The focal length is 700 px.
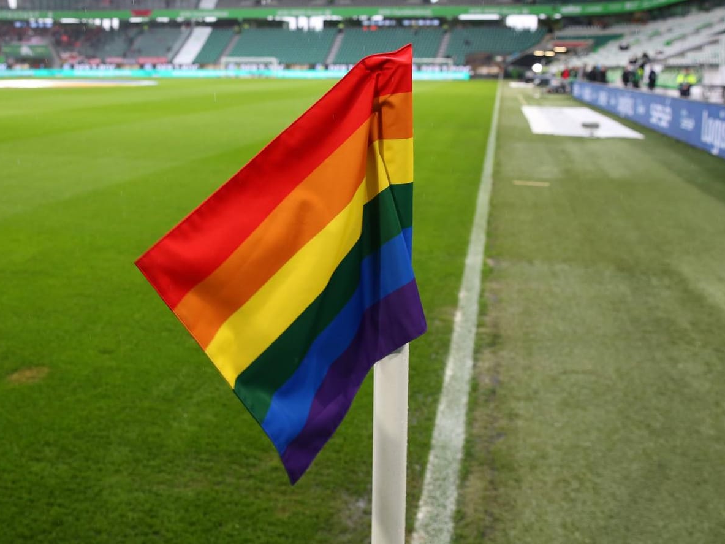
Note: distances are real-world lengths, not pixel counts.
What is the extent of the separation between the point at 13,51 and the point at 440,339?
80.2 meters

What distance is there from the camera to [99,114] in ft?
66.3

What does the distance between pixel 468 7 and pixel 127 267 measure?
66.2 meters

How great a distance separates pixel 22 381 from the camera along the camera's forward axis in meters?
3.86

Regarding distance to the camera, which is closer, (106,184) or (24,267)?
(24,267)

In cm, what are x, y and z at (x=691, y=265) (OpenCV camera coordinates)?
(292, -5, 629)

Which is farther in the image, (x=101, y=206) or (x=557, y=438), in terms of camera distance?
(x=101, y=206)

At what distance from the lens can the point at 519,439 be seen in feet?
11.0

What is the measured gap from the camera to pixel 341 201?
60.8 inches

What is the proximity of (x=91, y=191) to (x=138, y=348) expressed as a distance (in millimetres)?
5555

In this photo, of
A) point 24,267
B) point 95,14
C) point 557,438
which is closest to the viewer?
point 557,438

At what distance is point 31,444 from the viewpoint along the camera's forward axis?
3.23m

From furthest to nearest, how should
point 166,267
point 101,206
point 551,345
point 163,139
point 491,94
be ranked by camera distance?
point 491,94 > point 163,139 > point 101,206 > point 551,345 > point 166,267

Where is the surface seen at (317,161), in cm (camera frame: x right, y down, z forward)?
(-10, -24, 153)

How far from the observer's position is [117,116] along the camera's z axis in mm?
19432

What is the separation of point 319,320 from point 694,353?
11.6 ft

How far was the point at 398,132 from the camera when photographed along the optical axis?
1.52 meters

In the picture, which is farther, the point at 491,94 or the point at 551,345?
the point at 491,94

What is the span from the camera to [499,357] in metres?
4.33

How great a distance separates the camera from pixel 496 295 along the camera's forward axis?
5.47m

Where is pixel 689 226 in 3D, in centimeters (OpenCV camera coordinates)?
(360, -50, 782)

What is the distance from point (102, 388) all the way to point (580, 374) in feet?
8.86

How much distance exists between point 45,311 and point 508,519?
3.61 metres
